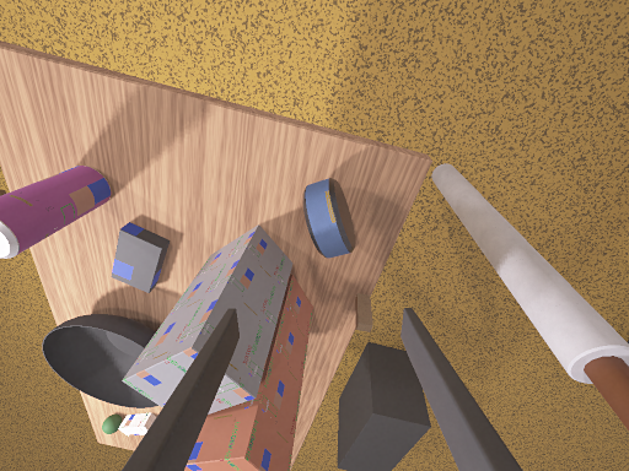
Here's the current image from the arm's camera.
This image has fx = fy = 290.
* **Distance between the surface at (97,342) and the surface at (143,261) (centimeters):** 26.2 cm
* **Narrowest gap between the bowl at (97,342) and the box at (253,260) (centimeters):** 16.1 cm
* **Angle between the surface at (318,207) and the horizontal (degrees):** 44°
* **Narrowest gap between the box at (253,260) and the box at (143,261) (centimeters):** 6.0 cm
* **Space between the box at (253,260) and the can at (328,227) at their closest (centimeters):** 7.2 cm
